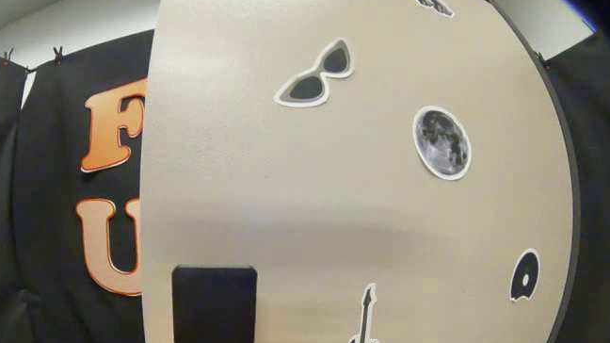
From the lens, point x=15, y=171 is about 72 cm away.
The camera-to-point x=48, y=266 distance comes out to 67 cm.
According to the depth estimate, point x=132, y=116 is 79 cm from the camera.
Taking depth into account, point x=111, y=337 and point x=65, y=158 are 67 cm apart.
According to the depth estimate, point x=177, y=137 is 15 cm from the camera.
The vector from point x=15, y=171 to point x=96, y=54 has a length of 57 cm.
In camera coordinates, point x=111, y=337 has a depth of 64 cm.
